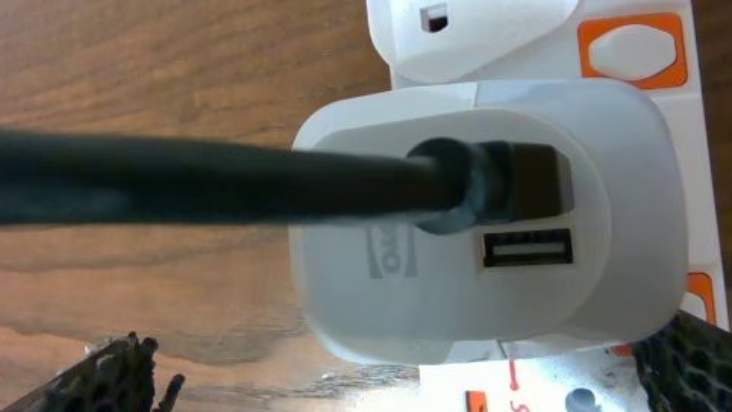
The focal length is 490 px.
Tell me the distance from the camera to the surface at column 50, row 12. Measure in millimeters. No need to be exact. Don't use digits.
One hundred ninety-six millimetres
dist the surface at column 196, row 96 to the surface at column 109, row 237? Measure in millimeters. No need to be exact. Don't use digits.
Sixty-five millimetres
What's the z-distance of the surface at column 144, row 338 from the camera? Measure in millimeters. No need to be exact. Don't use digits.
One hundred eighty-three millimetres
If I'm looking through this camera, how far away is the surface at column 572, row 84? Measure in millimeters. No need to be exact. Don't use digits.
Seventy-seven millimetres
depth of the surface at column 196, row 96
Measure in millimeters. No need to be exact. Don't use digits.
One hundred seventy millimetres
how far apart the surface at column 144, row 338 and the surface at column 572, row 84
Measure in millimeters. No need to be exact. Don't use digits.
One hundred sixty-nine millimetres
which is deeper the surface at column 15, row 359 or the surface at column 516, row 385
The surface at column 15, row 359
